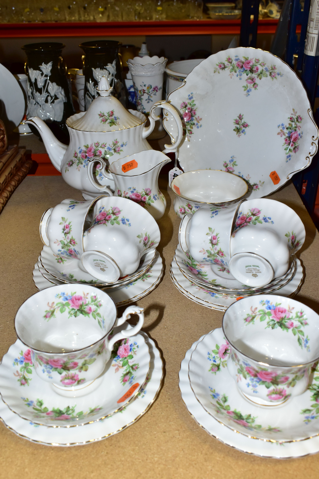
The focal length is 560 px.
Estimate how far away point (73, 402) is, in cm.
54.8
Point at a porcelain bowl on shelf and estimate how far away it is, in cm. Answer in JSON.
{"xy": [206, 190], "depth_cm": 75.7}
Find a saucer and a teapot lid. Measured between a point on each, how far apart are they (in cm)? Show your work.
Saucer: at (229, 299), depth ~ 64.4 cm
Teapot lid: at (104, 114), depth ~ 77.6 cm
Difference in the image plane ~ 29.0 cm
Depth difference = 77.6 - 64.4 = 13.2 cm
Straight-line distance = sqrt(difference in the image plane**2 + depth difference**2) = sqrt(29.0**2 + 13.2**2) = 31.9 cm
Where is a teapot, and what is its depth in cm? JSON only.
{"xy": [102, 138], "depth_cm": 77.2}
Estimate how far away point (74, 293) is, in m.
0.580
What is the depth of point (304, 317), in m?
0.547
